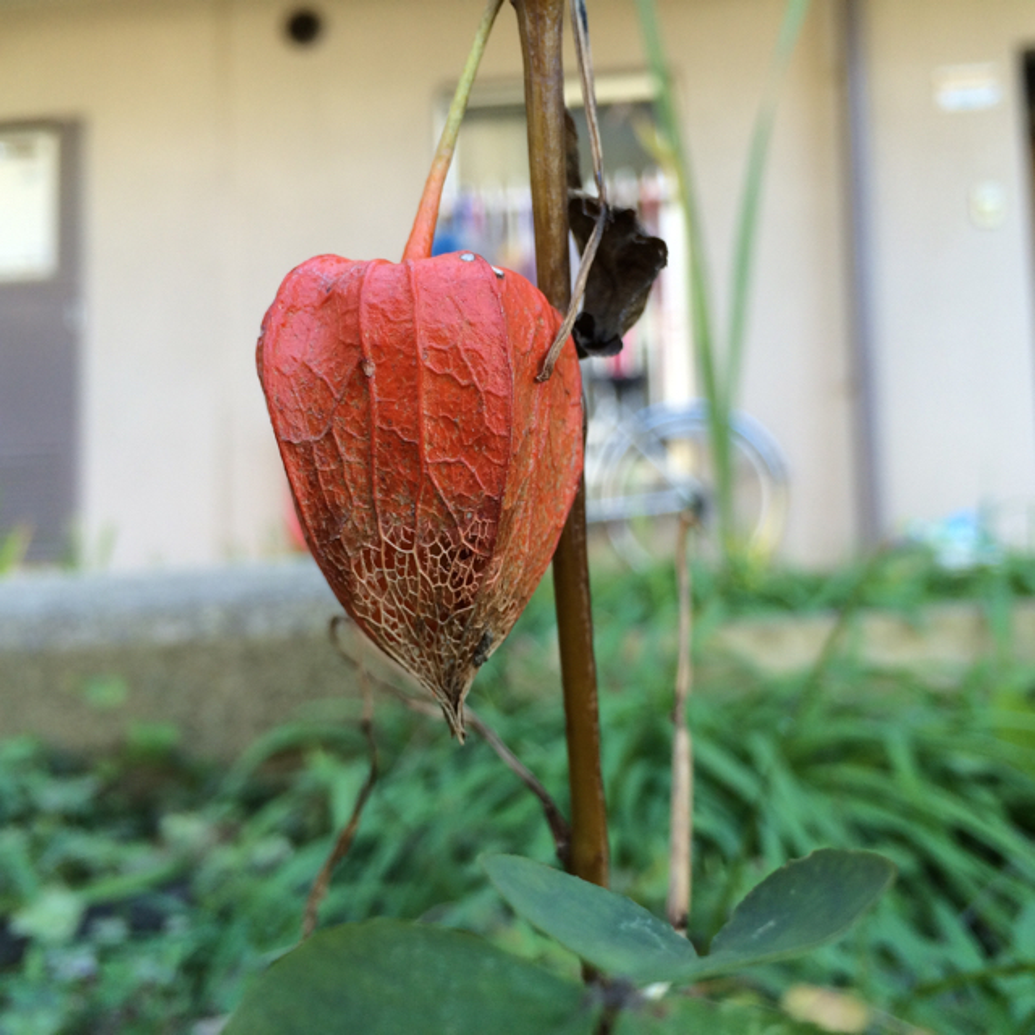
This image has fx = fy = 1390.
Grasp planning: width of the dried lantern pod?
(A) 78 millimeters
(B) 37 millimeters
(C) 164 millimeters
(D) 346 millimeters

B

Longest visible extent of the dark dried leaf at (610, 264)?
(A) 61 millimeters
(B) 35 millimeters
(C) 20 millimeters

B

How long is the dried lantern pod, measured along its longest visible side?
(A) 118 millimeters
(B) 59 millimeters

B

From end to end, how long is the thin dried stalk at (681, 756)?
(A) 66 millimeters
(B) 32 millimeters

A

